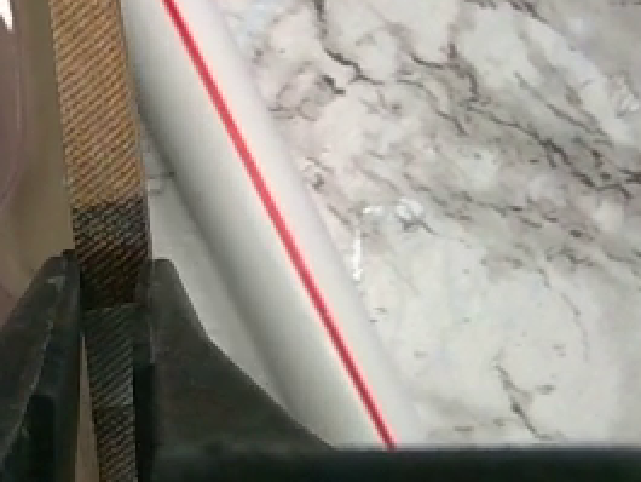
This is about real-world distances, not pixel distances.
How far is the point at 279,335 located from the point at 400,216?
0.05m

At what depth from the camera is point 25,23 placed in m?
0.15

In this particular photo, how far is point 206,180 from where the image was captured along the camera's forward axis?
0.664ft

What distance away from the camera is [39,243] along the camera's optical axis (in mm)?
163

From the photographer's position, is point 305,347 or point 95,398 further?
point 305,347

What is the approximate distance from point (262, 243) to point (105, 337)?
2.63 inches

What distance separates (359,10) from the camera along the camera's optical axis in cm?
23.4

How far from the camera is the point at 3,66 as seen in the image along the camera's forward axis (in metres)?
0.16

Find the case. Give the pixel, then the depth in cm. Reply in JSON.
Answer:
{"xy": [78, 8], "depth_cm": 14.3}

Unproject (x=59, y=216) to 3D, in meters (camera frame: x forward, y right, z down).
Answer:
(0.153, -0.043, -0.004)

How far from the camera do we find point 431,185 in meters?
0.25

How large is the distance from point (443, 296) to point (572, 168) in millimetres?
49

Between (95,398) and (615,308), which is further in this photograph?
(615,308)

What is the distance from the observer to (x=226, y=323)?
0.771 feet

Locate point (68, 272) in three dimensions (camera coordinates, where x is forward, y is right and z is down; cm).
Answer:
(13.5, -3.6, 0.5)

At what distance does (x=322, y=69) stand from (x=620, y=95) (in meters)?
0.09

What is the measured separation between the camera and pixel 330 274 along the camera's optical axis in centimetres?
21.5

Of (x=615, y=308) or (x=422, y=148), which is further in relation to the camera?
(x=615, y=308)
